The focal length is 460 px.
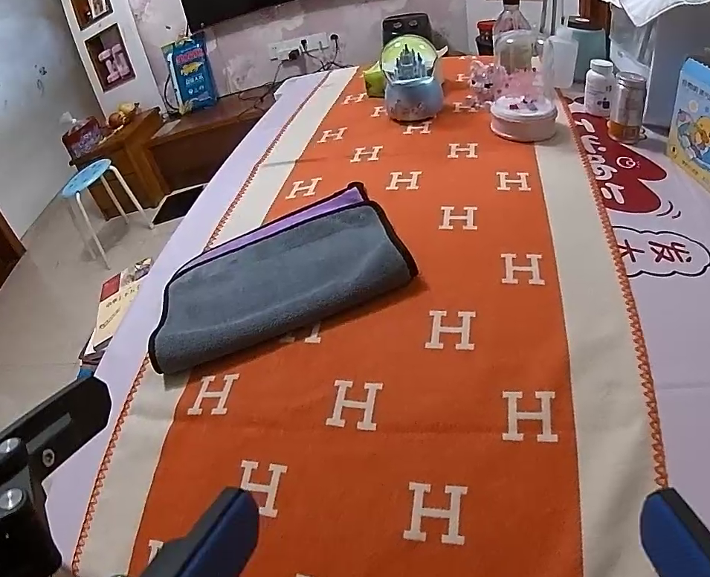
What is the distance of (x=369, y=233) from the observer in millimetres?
522

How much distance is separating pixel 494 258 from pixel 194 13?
2467mm

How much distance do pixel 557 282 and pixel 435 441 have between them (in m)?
0.211

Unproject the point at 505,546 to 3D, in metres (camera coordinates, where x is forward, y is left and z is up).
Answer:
(0.266, -0.100, -0.179)

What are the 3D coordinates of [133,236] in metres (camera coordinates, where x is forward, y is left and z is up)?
(2.345, 1.257, 0.328)

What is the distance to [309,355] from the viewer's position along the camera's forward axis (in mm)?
436

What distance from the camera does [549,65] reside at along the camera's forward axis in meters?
0.596

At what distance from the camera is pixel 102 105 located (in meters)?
2.481

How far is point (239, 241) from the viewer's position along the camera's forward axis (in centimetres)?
59.9

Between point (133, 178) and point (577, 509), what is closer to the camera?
point (577, 509)

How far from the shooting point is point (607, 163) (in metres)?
0.574

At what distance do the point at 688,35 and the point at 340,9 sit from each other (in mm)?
1989

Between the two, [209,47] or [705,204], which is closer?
[705,204]

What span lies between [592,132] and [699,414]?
1.710 ft

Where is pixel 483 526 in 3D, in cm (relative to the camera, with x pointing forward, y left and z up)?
(28.2, -8.7, -16.9)

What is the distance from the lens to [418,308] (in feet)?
1.460

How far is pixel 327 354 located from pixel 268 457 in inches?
4.48

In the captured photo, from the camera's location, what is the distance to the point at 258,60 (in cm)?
232.6

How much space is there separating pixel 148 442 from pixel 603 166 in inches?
26.46

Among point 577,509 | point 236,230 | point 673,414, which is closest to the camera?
point 577,509

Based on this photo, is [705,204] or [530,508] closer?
[530,508]

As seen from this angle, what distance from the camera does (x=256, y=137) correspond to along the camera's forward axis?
869mm

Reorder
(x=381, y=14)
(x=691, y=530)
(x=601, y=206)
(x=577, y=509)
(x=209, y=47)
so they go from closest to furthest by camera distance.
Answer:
(x=691, y=530) → (x=577, y=509) → (x=601, y=206) → (x=381, y=14) → (x=209, y=47)
